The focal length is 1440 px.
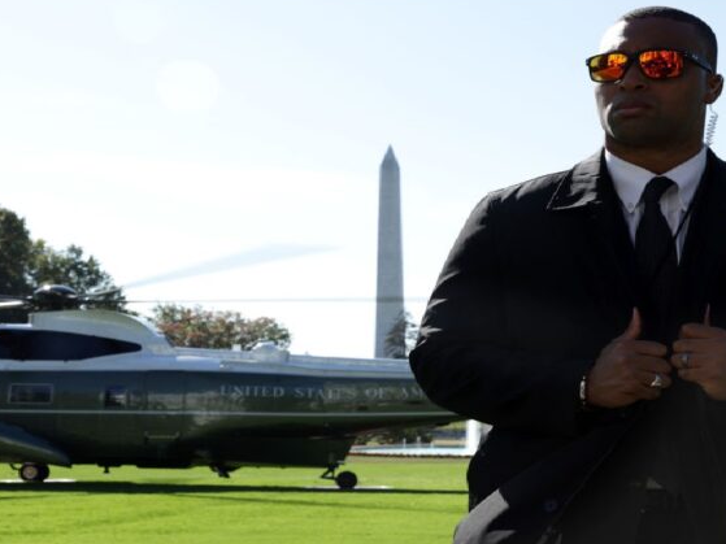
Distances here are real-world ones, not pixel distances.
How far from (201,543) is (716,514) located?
1066 cm

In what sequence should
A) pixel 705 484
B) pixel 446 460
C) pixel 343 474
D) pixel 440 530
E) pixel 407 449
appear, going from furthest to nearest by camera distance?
1. pixel 407 449
2. pixel 446 460
3. pixel 343 474
4. pixel 440 530
5. pixel 705 484

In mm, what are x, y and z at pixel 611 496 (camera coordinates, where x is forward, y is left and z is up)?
(2714, -468, -424)

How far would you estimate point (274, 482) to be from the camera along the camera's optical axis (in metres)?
29.0

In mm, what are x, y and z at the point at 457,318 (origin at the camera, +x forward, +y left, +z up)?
(2992, -197, -97)

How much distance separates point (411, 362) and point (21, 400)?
25.4m

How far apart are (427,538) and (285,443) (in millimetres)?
13775

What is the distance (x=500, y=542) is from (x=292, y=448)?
985 inches

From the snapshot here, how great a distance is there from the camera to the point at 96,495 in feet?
70.7

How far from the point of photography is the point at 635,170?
3.03m

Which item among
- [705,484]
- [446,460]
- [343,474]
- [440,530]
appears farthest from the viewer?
[446,460]

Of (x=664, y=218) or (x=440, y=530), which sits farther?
(x=440, y=530)

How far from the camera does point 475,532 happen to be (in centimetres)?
279

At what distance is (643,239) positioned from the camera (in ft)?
9.69

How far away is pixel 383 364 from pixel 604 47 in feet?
78.5

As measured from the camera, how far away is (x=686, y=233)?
2952 mm

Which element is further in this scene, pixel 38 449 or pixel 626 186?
pixel 38 449

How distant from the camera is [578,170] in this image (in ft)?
10.2

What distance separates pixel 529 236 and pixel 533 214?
5cm

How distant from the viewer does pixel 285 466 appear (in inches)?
1099

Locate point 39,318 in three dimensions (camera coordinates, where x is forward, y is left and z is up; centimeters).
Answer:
(2697, 610, -88)

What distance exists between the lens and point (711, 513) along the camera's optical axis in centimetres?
268

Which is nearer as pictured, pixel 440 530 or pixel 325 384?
pixel 440 530
